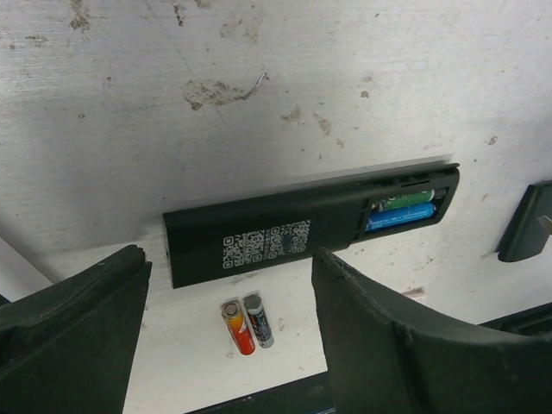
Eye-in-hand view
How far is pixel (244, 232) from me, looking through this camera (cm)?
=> 15.6 cm
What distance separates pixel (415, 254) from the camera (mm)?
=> 247 mm
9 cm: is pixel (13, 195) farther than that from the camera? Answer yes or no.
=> yes
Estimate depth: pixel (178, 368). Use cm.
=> 22.0 cm
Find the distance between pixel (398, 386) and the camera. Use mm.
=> 68 mm
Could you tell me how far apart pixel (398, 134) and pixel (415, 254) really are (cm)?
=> 9.8 cm
